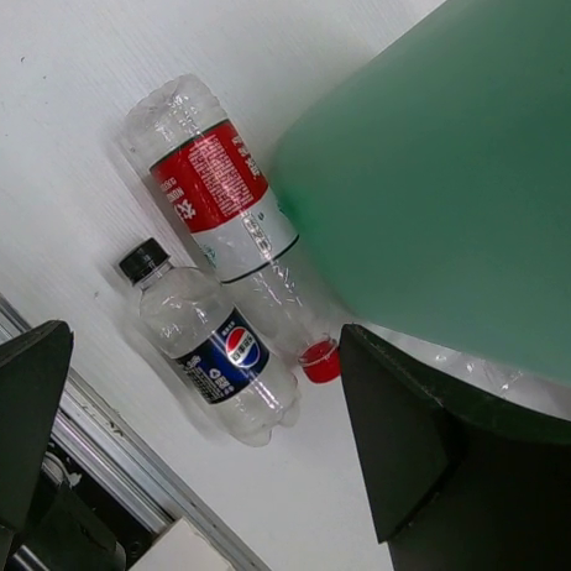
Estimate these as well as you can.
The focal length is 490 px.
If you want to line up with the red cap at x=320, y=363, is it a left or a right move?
right
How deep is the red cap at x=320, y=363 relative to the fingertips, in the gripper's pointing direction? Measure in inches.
roughly 4 inches
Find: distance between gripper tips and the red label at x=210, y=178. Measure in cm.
roughly 17 centimeters
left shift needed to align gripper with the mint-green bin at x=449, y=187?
no
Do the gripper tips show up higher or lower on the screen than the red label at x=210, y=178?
lower
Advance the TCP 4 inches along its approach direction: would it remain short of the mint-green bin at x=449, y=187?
no
